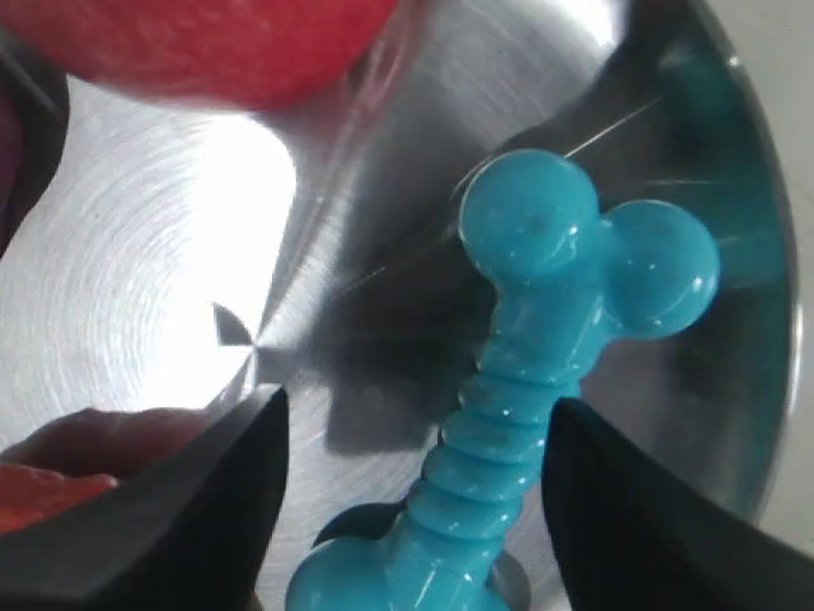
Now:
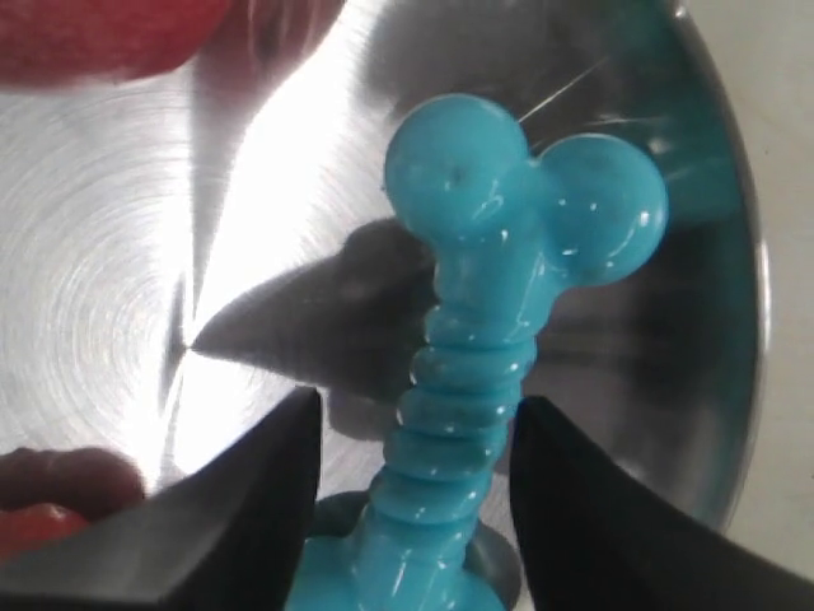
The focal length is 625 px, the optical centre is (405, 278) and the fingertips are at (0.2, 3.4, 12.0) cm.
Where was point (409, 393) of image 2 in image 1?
[456, 414]
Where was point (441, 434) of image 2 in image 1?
[483, 457]
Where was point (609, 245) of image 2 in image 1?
[662, 303]
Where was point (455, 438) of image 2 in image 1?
[495, 462]
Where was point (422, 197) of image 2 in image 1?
[495, 240]
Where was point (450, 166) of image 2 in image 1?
[527, 216]
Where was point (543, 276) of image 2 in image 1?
[598, 325]
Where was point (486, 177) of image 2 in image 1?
[558, 229]
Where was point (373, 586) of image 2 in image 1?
[404, 588]
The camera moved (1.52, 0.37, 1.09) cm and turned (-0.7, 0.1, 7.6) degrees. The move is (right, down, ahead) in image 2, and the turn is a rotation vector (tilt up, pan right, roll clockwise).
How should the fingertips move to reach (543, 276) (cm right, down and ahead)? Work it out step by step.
Match in image 1: (598, 325)
Lens distortion: small
Corrected for the turn = (598, 325) rotated by (0.7, -0.1, -7.6) degrees = (601, 292)
Parallax in x = 601 - 543 = 58 px
Pixels from centre = 601 - 405 = 196 px
Depth = (focal length * move right - pixels from centre * move ahead) / parallax = (625 * 1.52 - 196 * 1.09) / 58 = (950 - 213.64) / 58 = 736.36 / 58 = 12.7 cm
Right of the camera = (x - centre x) * depth / focal length = (543 - 405) * 12.7 / 625 = 2.8 cm
Down from the camera = (y - centre y) * depth / focal length = (276 - 278) * 12.7 / 625 = 0.0 cm
From the fingertips = (right, down, depth) - fingertips = (2.8, 0.0, 12.7) - (0.2, 3.4, 12.0) = (2.6, -3.4, 0.7) cm
Between the fingers? no
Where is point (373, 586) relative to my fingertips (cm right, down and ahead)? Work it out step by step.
Match in image 1: (404, 588)
Lens distortion: small
Corrected for the turn = (404, 588) rotated by (0.7, -0.1, -7.6) degrees = (443, 576)
Parallax in x = 443 - 373 = 70 px
Pixels from centre = 443 - 405 = 38 px
Depth = (focal length * move right - pixels from centre * move ahead) / parallax = (625 * 1.52 - 38 * 1.09) / 70 = (950 - 41.42) / 70 = 908.58 / 70 = 13.0 cm
Right of the camera = (x - centre x) * depth / focal length = (373 - 405) * 13.0 / 625 = -0.7 cm
Down from the camera = (y - centre y) * depth / focal length = (586 - 278) * 13.0 / 625 = 6.4 cm
From the fingertips = (right, down, depth) - fingertips = (-0.7, 6.4, 13.0) - (0.2, 3.4, 12.0) = (-0.9, 3.0, 1.0) cm
Between the fingers? no
